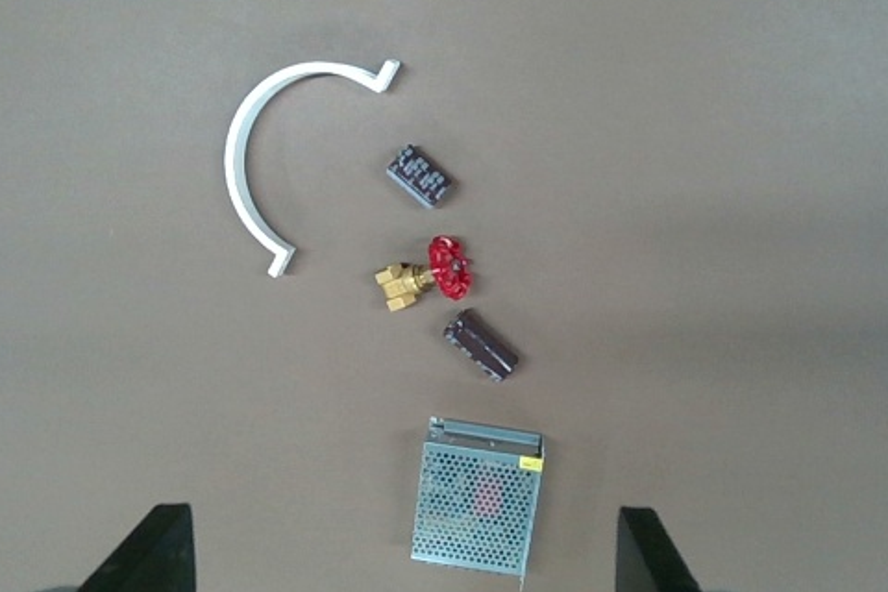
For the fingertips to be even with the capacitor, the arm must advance 40.7 centimetres.
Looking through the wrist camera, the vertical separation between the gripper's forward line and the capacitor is 10.9 centimetres up.
